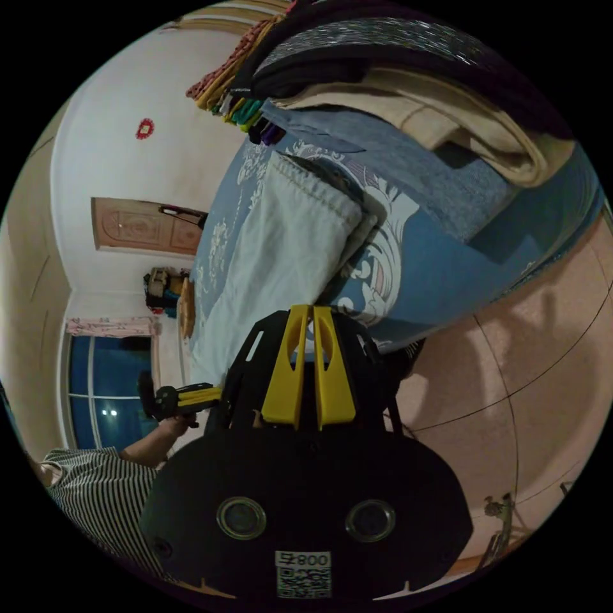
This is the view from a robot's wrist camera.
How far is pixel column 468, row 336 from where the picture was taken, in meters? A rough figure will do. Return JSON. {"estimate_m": 0.61}
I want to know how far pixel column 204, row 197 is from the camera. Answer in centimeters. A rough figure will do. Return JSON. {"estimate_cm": 248}
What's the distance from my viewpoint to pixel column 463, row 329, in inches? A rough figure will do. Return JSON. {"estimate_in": 25}
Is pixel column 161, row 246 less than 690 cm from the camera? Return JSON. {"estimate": true}
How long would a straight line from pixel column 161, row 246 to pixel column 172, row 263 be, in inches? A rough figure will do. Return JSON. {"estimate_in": 20}
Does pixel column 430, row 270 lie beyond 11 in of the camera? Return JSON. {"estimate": false}
